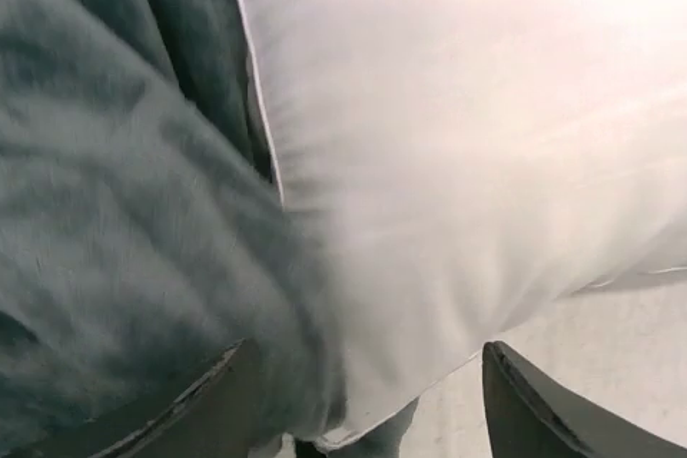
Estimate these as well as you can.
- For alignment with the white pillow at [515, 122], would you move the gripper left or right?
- Right for the white pillow at [515, 122].
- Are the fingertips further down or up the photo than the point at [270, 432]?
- In the photo, the fingertips appear further up.
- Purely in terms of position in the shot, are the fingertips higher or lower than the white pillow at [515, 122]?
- The fingertips are lower in the shot.
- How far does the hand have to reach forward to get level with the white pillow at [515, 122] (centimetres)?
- That'd be 8.4 centimetres.
